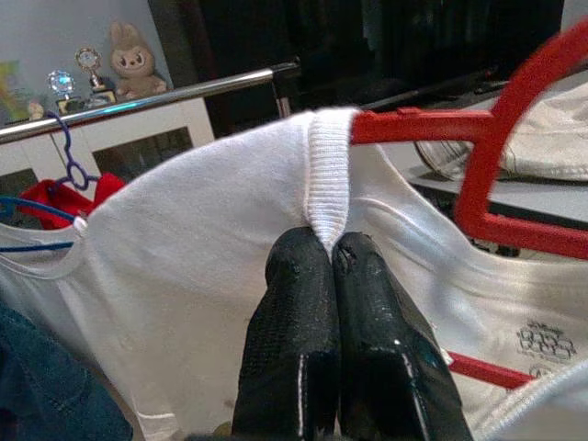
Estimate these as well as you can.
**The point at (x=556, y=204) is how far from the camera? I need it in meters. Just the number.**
0.421

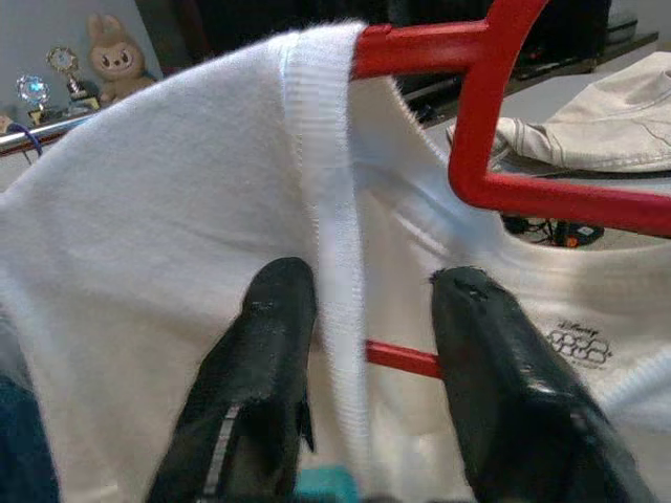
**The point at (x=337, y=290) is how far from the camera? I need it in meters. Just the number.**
0.087

